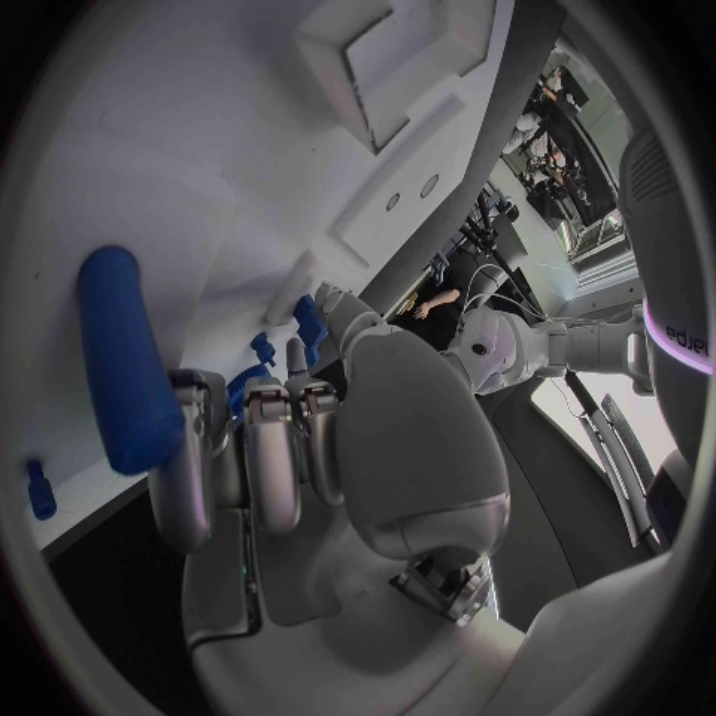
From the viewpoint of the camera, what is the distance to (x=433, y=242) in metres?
0.415

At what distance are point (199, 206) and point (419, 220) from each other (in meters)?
0.221

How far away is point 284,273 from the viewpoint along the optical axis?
11.0 centimetres

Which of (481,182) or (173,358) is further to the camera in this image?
(481,182)

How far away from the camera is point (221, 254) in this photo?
6.4cm

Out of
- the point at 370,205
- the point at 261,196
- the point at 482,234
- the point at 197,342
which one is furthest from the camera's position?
the point at 482,234

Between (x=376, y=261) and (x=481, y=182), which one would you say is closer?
(x=376, y=261)

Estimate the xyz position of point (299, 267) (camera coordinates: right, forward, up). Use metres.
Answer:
(-0.033, 0.115, 0.044)

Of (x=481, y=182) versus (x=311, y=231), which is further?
(x=481, y=182)

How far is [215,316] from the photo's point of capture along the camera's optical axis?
86mm

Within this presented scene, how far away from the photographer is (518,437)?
5.111 feet

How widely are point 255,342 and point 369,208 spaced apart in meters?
0.108

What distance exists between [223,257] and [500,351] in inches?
11.88

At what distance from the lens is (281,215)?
76mm

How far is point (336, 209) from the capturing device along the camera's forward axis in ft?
0.334

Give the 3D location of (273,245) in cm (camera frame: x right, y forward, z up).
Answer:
(-3.8, 8.7, 4.3)

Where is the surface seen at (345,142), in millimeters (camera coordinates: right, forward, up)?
(-3, 68, 74)

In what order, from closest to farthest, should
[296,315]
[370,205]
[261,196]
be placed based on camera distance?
[261,196] → [370,205] → [296,315]

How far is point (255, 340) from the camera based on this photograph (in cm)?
13.8

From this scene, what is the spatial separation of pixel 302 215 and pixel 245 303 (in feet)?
0.161

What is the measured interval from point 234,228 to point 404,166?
0.100 m

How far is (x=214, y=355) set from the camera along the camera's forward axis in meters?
0.108

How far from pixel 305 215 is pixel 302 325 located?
2.48 inches
